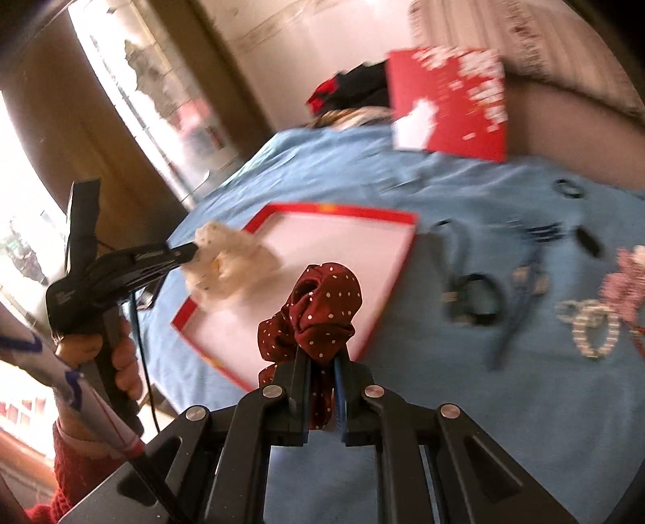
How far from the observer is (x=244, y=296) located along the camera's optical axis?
320 mm

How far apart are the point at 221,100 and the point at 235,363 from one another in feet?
3.700

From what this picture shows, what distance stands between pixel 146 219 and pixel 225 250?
2.685ft

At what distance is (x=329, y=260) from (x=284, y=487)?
26.1 centimetres

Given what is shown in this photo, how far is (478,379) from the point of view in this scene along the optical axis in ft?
0.551

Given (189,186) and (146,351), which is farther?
(189,186)

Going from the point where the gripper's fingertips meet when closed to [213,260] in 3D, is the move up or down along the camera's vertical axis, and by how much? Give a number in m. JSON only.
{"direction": "up", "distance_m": 0.056}

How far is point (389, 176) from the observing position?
0.403m

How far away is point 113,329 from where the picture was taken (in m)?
0.136

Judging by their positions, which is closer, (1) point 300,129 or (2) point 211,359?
(2) point 211,359

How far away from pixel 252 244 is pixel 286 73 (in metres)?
1.045

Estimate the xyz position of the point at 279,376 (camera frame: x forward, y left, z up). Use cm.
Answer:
(8.9, 1.5, -3.7)

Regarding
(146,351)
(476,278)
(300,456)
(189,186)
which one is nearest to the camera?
(300,456)

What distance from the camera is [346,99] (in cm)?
62.8

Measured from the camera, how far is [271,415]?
70mm

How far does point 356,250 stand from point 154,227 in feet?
2.957

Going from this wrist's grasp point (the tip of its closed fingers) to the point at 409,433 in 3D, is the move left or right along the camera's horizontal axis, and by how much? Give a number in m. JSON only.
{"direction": "right", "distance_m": 0.025}

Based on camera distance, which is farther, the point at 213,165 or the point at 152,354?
the point at 213,165

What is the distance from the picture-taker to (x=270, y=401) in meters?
0.072

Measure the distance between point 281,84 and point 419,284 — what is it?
3.775 feet

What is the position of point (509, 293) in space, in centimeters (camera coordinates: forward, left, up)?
(20.1, -19.8, -1.5)

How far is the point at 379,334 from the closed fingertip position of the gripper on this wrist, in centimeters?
12.0

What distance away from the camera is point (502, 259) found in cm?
22.5

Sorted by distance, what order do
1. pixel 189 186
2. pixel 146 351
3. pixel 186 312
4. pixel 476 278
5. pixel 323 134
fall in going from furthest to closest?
pixel 189 186 > pixel 323 134 > pixel 146 351 > pixel 186 312 > pixel 476 278

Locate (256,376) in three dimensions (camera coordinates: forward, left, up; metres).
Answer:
(0.242, 0.066, -0.103)

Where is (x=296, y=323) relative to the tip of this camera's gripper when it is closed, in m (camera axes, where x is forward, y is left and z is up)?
(-0.020, 0.011, 0.016)

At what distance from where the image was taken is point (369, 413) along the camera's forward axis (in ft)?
0.232
